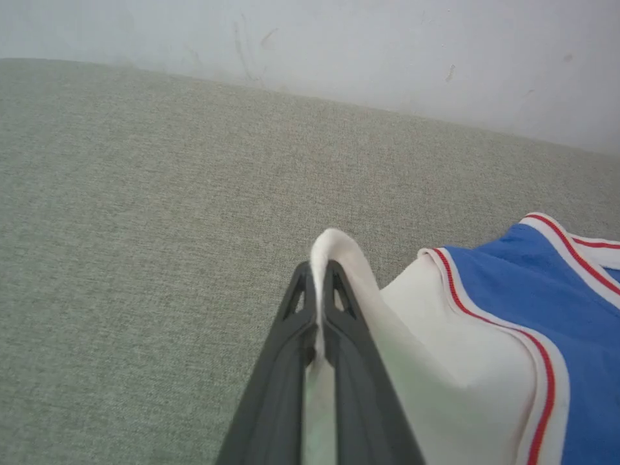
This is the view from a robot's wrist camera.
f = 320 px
Query: The spot at pixel (x=38, y=283) from the spot at pixel (x=76, y=296), distance, in centimeters? Digits only.
Result: 2.2
Query: Check which of the spot at pixel (x=117, y=126) and the spot at pixel (x=217, y=430) is farther from the camera.
Result: spot at pixel (x=117, y=126)
Query: Does the camera see the spot at pixel (x=459, y=224) from a shorter distance than the spot at pixel (x=38, y=283)? Yes or no?
Result: no
Query: Please report the distance between the lens and the spot at pixel (x=212, y=62). In centimeters, please. Digits only.
Result: 42.8
Query: So how far away from us is the spot at pixel (x=76, y=296) in this picture, in centimeters? Digits only.
Result: 15.9
Query: What is the depth value of the spot at pixel (x=132, y=145), in centimeters? Digits only.
Result: 23.3
Query: Could you tell me how far apart the spot at pixel (x=132, y=145) and the spot at pixel (x=217, y=430) really are, in centimeters? Digits only.
Result: 19.5
Query: Estimate the distance that separates the spot at pixel (x=212, y=62) and the spot at pixel (x=117, y=126). In centimeters, please. Digits only.
Result: 23.2
